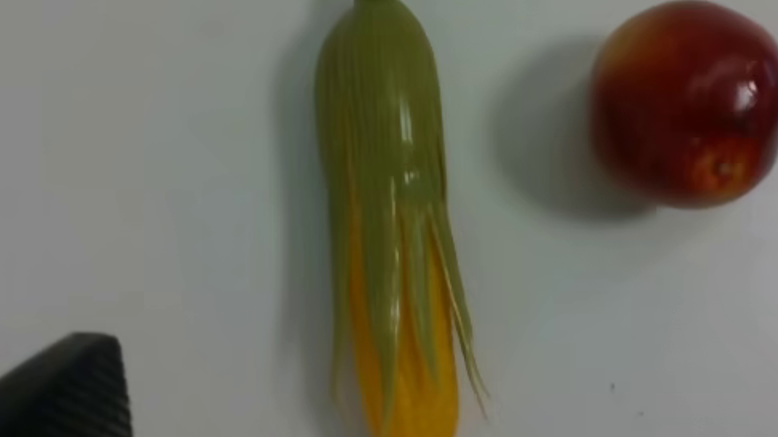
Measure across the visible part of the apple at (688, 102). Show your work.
Physical size ≈ 7.5 cm
Edges: (671, 205), (705, 2)
Size in the image = √((705 - 671)² + (205 - 2)²) = 206 px
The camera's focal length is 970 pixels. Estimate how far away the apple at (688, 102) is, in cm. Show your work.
Distance = focal length × physical size / size in the image = 970 × 7.5 / 206 = 35.3 cm
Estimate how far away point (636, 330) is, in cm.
41.4
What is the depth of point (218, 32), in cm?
38.7
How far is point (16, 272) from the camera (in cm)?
37.3
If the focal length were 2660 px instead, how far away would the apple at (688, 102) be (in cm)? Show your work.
Distance = focal length × physical size / size in the image = 2660 × 7.5 / 206 = 96.8 cm
